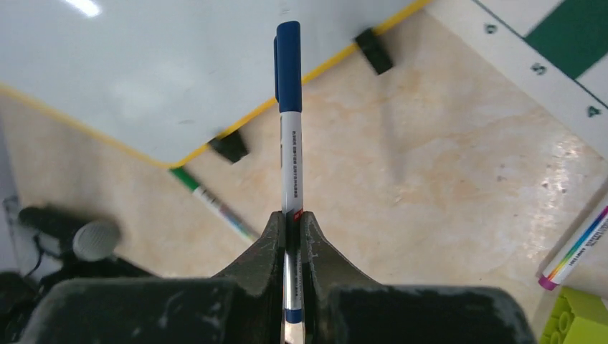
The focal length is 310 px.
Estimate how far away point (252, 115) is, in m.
0.257
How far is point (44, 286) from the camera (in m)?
0.424
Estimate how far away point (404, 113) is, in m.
0.222
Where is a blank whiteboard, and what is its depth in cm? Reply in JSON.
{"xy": [143, 64], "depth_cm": 21.8}
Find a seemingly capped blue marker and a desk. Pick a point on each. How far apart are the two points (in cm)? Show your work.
Seemingly capped blue marker: at (290, 107), depth ≈ 14.1 cm
Desk: at (430, 179), depth ≈ 22.4 cm
Offset across the image ≈ 10.4 cm
Depth offset = 22.4 - 14.1 = 8.3 cm
Total distance = √(offset across the image² + depth offset²) = √(10.4² + 8.3²) = 13.3 cm
